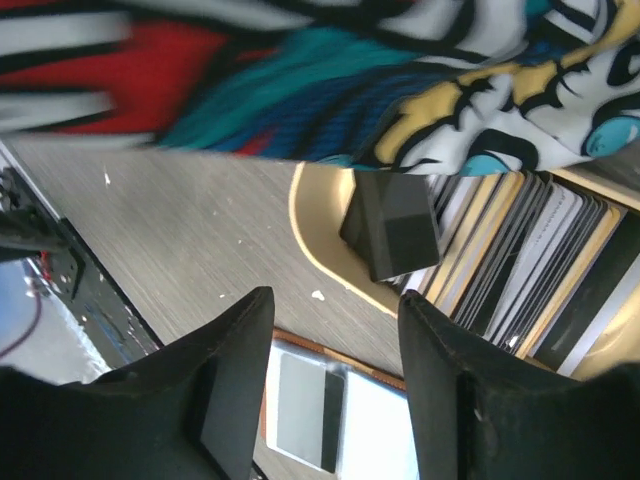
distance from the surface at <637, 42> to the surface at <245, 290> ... 294 mm
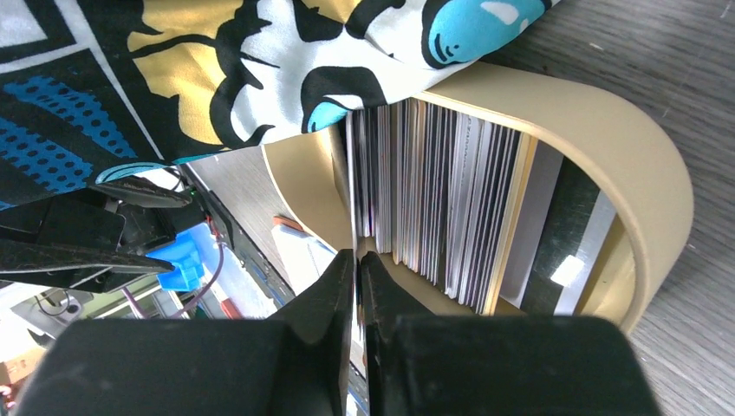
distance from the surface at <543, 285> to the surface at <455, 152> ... 62 mm
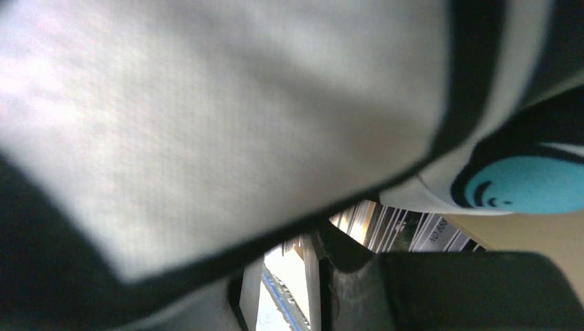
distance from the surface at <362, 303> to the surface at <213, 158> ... 31 mm
